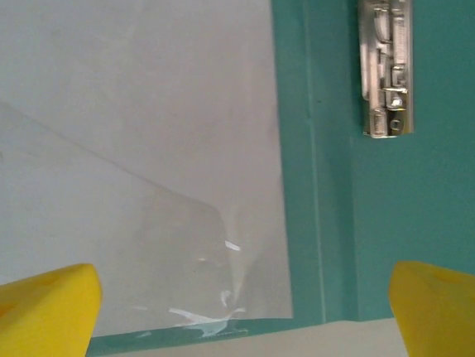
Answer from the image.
How far must the end effector travel sideways and vertically to aim directly at the sheet @ [123, 125]?
a: 6.0 cm left, 1.6 cm up b: 6.0 cm right, 1.6 cm up
a
Euclidean distance, fingertips → the green card @ [437, 209]?
a: 14.5 cm b: 22.3 cm
a
How far forward of the tool tip is the sheet @ [123, 125], along the tool axis?
a: 8.5 cm b: 5.0 cm
a
